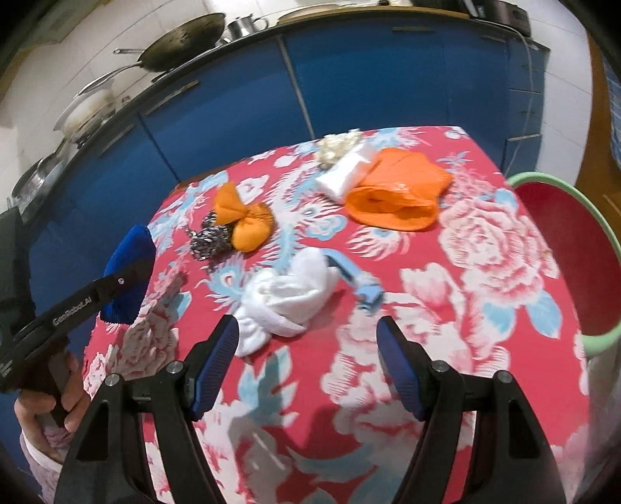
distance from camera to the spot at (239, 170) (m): 0.38
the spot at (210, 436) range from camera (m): 0.13
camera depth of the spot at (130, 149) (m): 0.45
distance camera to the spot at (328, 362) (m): 0.14
